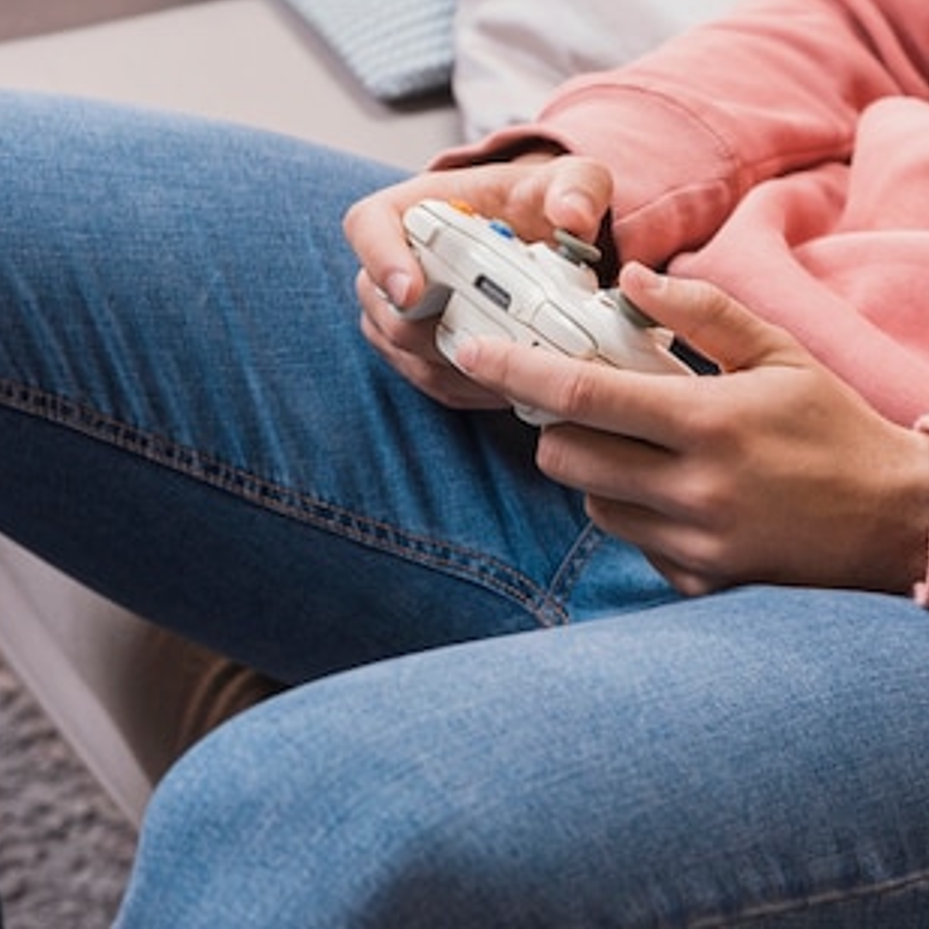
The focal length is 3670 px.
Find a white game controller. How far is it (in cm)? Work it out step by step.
Pixel: (527, 293)
Edge pixels: (404, 226), (689, 371)
Apparent span = sqrt((689 - 404)^2 + (371 - 226)^2) = 320 px
True span: about 11.5 cm
Depth = focal length * true span / apparent span = 3670 * 11.5 / 320 = 131.9 cm
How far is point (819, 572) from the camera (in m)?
1.279
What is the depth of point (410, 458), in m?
1.419
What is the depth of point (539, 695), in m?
1.185
